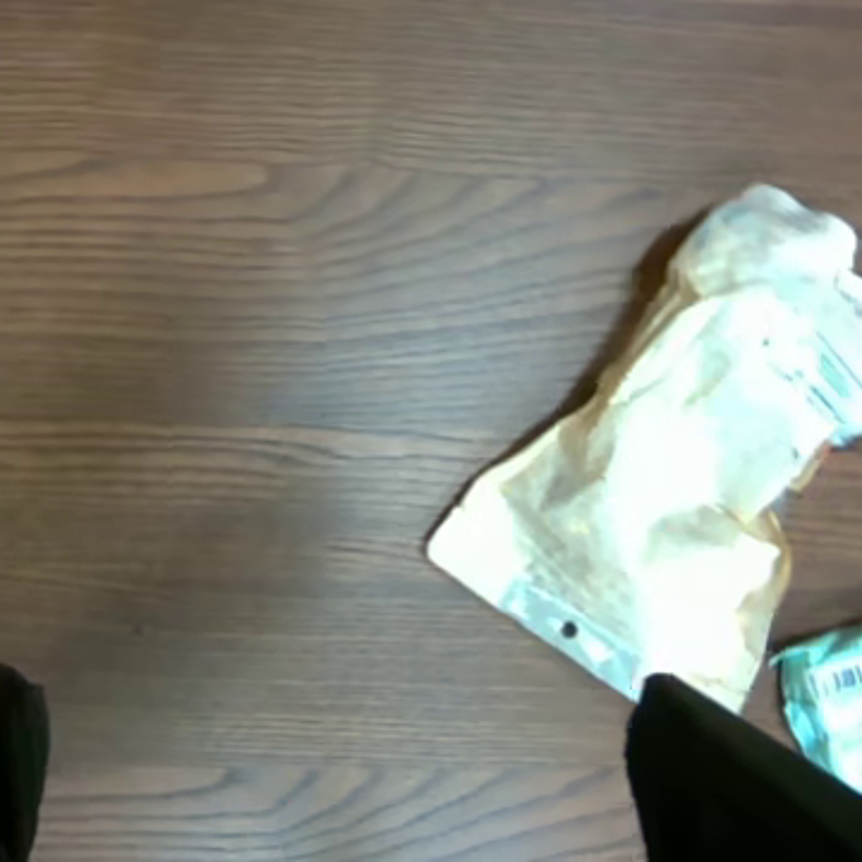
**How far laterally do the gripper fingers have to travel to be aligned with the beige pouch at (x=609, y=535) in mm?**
122 millimetres to the right.

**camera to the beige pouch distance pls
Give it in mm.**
336 millimetres.

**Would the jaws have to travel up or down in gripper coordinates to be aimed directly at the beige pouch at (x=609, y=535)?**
Down.

